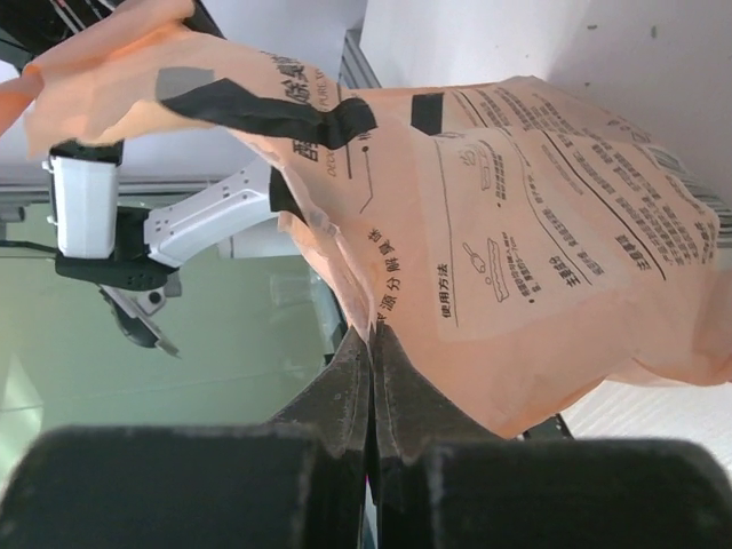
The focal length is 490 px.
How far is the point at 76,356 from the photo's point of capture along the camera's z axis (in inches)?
57.78

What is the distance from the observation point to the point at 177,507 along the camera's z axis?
3.1 centimetres

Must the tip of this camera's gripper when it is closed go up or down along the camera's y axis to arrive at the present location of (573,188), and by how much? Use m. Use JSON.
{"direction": "up", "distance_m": 0.053}

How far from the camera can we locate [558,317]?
0.160 m

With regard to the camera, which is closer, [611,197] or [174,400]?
[611,197]

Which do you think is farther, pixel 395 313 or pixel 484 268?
pixel 484 268

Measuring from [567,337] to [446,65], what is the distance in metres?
0.401

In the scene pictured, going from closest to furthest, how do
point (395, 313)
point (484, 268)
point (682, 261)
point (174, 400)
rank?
point (395, 313) < point (484, 268) < point (682, 261) < point (174, 400)

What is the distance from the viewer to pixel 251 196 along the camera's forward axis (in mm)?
559

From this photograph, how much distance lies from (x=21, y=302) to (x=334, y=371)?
5.242 ft

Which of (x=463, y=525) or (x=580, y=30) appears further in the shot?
(x=580, y=30)

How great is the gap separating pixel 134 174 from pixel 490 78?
68.3 cm

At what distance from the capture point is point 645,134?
0.264 metres

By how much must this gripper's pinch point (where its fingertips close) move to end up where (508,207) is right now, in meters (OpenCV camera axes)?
(0.051, -0.042, 0.032)

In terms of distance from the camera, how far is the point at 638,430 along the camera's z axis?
295 mm

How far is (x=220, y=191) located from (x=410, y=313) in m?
0.483

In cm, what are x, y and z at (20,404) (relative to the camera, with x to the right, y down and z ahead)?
(-100.1, 37.6, 143.9)

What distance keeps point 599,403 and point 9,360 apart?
1.597 metres

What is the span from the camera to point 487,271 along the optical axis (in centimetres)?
16.0

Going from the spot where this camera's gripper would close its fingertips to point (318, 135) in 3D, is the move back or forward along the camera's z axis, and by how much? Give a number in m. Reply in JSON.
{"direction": "forward", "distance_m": 0.021}

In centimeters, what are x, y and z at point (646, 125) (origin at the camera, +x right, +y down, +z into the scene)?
(16.0, -8.5, 27.4)

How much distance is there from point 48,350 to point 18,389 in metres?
0.137

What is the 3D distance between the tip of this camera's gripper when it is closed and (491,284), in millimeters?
41

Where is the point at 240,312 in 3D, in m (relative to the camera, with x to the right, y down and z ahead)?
(-0.349, 0.107, 1.388)

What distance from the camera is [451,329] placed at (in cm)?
14.4

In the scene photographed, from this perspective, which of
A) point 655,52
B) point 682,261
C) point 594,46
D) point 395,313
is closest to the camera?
point 395,313

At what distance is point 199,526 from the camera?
0.099ft
